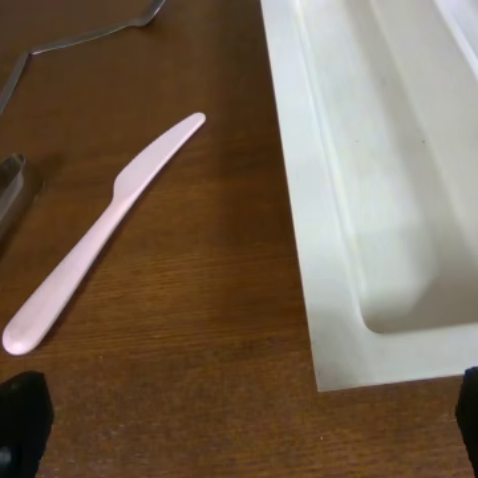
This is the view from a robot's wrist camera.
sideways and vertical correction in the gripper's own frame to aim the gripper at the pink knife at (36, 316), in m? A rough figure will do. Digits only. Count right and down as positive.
(-0.11, 0.06)
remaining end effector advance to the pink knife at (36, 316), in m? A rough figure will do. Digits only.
0.11
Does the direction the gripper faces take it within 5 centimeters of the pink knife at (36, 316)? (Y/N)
N
